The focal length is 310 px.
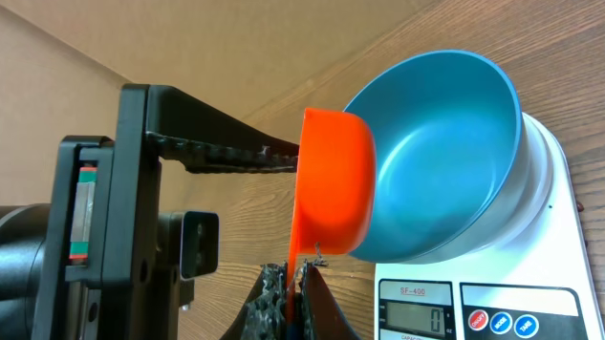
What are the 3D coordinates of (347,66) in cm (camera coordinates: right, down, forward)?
(7.8, -18.0, 53.7)

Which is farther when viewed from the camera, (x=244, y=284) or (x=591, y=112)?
(x=244, y=284)

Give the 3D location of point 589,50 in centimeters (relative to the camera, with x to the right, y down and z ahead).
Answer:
(23.6, -9.9, 25.5)

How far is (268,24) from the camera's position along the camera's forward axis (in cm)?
53.4

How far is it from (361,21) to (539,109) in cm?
30.7

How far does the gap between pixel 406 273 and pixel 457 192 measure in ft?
0.269

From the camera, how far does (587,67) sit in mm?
251

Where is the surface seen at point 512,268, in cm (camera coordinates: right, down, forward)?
(14.3, 6.8, 21.2)

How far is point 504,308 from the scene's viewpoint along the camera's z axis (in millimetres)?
209

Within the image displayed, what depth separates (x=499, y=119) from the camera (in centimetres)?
22.9

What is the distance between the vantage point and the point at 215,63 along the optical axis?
0.652m

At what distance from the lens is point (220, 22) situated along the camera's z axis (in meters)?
0.554

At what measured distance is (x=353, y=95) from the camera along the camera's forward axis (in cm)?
48.5

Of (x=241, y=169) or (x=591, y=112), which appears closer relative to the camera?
(x=241, y=169)

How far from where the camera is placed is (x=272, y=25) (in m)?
0.533

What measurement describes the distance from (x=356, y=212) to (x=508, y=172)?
0.116m

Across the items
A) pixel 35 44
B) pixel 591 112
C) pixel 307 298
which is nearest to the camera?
pixel 307 298

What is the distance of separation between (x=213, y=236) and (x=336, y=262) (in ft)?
0.633

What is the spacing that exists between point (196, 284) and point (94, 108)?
47.6cm

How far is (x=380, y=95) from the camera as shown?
11.28 inches

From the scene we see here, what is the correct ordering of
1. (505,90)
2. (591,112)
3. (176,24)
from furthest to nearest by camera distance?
(176,24), (591,112), (505,90)

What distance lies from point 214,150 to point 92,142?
4.0cm

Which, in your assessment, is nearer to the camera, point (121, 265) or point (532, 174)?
point (121, 265)
